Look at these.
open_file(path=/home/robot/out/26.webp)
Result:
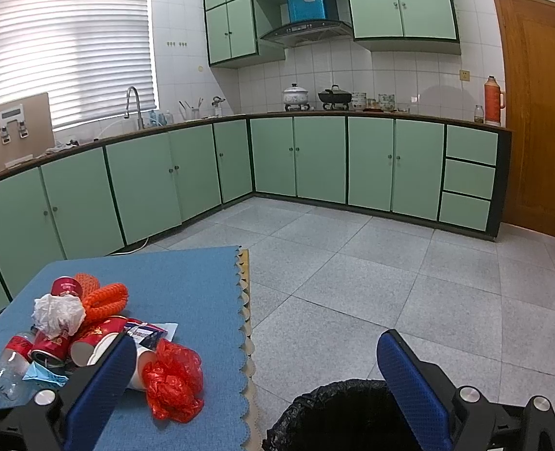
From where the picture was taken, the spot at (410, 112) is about 220 centimeters away.
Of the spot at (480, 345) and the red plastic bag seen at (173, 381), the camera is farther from the spot at (480, 345).
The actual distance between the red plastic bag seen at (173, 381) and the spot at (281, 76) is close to 304 centimeters.
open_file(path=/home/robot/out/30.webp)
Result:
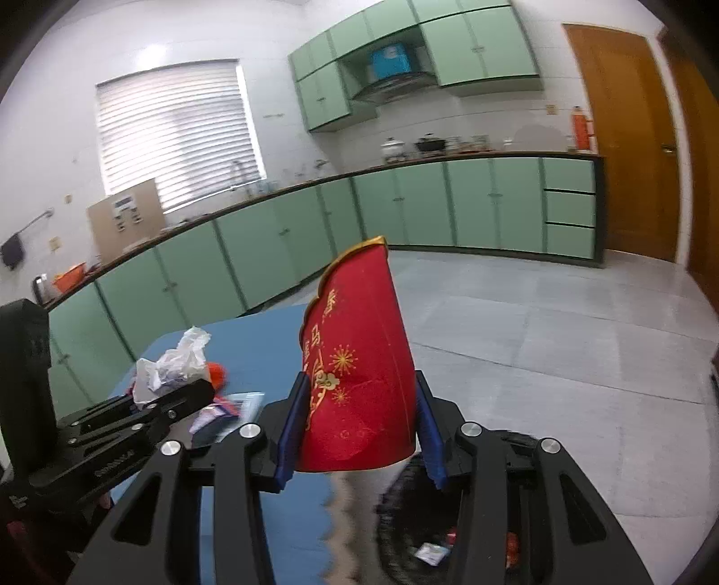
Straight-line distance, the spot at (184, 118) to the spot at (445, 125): 230 centimeters.
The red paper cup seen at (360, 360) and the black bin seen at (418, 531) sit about 53 centimeters from each other.
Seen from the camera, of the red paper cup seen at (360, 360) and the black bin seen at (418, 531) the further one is the black bin.
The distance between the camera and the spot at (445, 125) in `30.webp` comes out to 204 centimeters.
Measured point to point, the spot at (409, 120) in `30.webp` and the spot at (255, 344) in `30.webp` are 264 centimeters apart.
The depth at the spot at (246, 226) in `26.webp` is 214 centimeters.
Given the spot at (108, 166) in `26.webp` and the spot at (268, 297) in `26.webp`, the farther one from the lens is the spot at (108, 166) in `26.webp`.
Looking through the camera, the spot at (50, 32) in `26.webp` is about 136 centimeters away.
